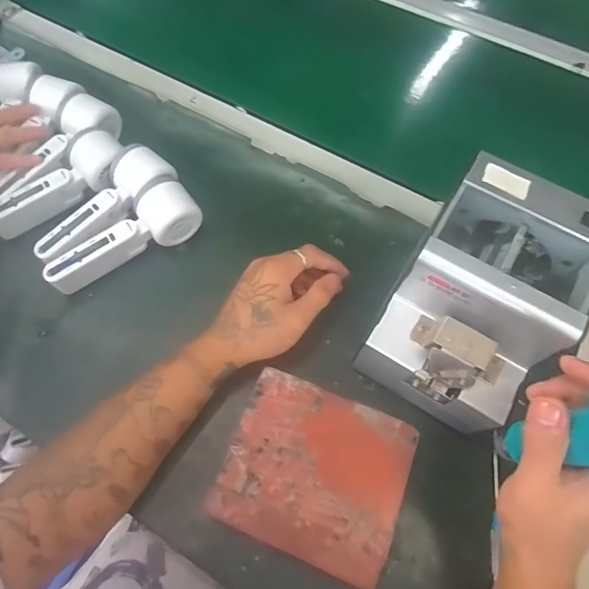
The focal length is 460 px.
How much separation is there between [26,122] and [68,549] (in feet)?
1.456

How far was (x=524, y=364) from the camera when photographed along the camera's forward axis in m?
0.388

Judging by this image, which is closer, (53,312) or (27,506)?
(27,506)

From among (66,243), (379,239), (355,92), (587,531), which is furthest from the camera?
(355,92)

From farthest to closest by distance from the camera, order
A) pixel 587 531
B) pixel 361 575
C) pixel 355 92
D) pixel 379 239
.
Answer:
pixel 355 92 > pixel 379 239 > pixel 361 575 > pixel 587 531

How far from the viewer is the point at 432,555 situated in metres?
0.400

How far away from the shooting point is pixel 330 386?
444 mm

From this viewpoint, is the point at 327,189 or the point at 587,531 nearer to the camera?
the point at 587,531

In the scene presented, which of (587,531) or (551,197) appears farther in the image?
(551,197)

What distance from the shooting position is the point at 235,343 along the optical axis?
40.6cm

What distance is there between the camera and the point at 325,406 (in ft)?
1.337

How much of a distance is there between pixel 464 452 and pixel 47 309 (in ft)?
1.391

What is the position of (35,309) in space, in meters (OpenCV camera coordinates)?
(-0.267, 0.015, 0.454)

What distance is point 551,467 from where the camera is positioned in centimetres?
29.2

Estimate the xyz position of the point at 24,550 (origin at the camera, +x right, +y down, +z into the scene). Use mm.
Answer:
(-195, 184, 320)

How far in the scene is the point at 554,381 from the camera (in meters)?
0.339

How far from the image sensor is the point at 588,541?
0.313 meters

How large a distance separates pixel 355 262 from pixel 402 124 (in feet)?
2.363

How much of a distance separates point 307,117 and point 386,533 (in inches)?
35.78

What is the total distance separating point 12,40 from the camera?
23.54 inches

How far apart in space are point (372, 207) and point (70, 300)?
13.60 inches

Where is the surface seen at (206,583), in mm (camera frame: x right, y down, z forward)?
(-104, 334, 533)

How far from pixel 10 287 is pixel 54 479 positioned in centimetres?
22.1
